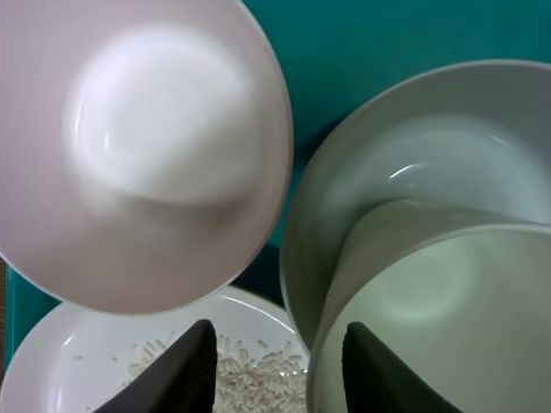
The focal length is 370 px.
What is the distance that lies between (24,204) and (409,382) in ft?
0.473

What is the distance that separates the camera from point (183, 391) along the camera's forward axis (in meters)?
0.069

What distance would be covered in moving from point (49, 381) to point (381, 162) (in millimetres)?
190

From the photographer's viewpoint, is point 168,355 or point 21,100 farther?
point 21,100

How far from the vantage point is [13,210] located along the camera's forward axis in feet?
0.448

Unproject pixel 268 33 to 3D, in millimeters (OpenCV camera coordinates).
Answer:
(-3, -72, 155)

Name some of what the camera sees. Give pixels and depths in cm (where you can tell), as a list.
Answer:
- white cup (511, 321)
- small pink bowl (121, 149): 16.3 cm
- metal bowl (431, 149): 14.8 cm

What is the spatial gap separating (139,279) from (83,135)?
0.069 metres

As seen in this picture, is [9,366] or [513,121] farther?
[9,366]

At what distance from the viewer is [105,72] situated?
152 millimetres

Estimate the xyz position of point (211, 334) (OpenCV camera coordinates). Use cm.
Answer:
(-1.6, 3.3, 9.6)

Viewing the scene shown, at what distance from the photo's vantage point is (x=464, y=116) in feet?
0.466

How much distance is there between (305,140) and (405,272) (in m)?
0.069

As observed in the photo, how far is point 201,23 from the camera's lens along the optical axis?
0.139 metres

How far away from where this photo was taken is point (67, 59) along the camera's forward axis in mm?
143

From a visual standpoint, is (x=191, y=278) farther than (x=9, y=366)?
No

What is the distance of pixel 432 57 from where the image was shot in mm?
148

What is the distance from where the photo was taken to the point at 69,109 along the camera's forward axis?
0.505 ft
